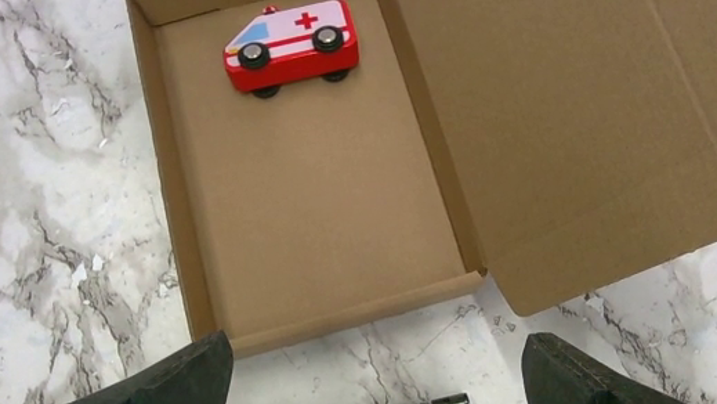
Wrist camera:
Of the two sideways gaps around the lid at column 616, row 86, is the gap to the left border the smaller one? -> no
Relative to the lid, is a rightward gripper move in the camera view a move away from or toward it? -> toward
